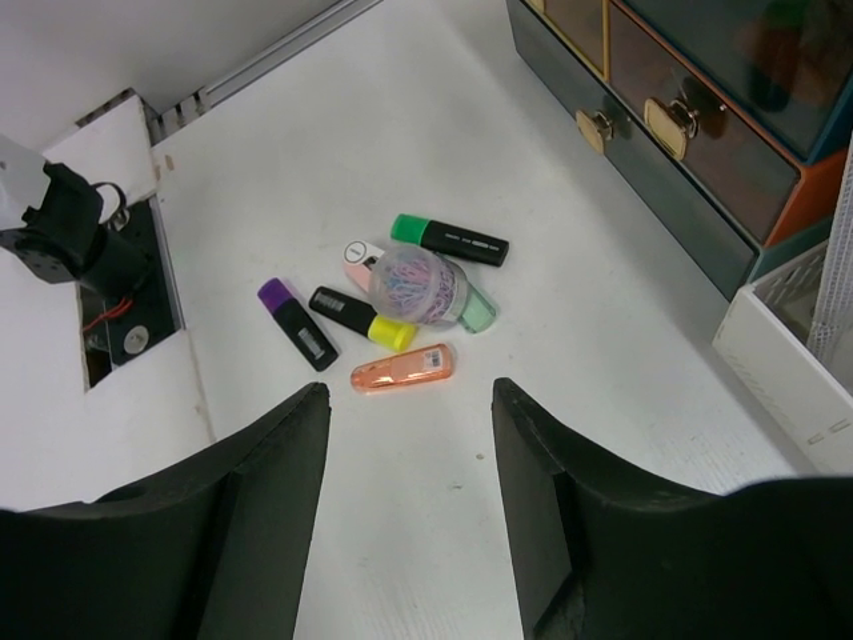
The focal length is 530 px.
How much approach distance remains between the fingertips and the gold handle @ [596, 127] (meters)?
0.286 meters
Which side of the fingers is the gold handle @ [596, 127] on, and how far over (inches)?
5.2 inches right
